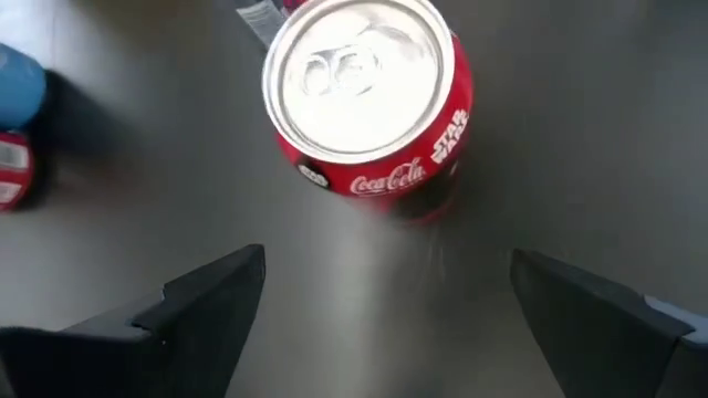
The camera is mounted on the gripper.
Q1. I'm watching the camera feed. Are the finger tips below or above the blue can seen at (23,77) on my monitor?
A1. Below

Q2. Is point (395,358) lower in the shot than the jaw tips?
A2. Yes

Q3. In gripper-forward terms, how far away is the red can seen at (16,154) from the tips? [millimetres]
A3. Approximately 169 millimetres

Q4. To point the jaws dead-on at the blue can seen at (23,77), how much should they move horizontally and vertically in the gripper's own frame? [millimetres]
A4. Left by 264 millimetres, up by 52 millimetres

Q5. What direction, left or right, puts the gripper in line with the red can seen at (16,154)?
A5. Left

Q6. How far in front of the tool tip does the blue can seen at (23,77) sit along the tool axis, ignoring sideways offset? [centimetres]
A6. Approximately 18.8 centimetres

